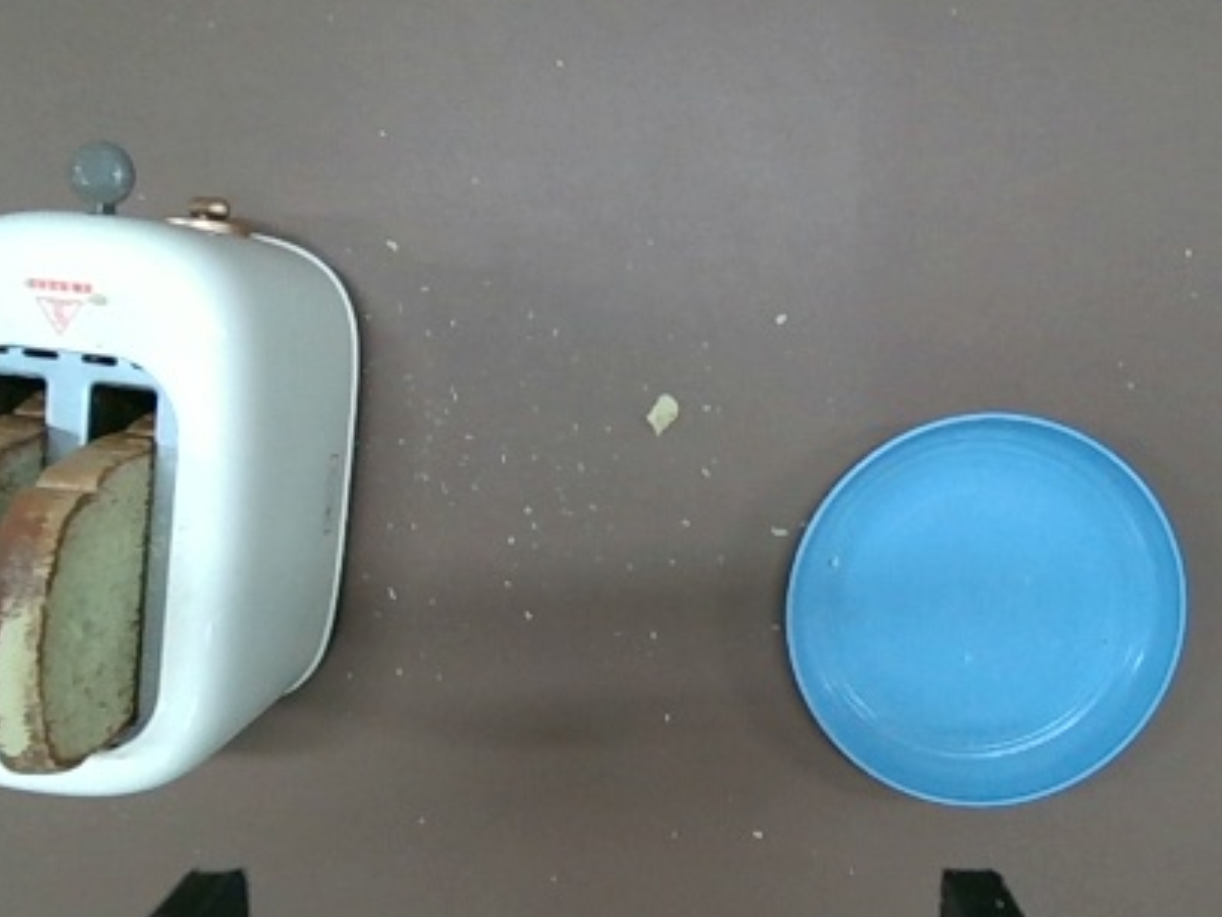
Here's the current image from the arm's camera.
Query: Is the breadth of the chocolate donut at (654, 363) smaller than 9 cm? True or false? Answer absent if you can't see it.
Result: absent
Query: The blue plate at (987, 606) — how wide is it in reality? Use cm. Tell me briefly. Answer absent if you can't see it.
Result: 20 cm, roughly.
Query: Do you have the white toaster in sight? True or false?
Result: true
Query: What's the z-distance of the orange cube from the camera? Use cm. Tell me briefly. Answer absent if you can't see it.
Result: absent
